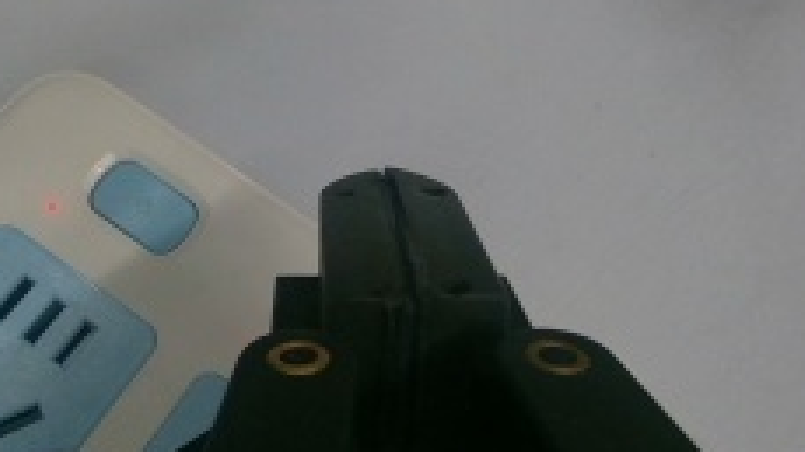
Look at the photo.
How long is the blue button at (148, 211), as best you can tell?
1.8cm
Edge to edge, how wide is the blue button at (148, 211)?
1.0cm
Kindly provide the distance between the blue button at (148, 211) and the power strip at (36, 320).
2.5cm
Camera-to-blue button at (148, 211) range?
13.0cm
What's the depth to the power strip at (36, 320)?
12.0cm
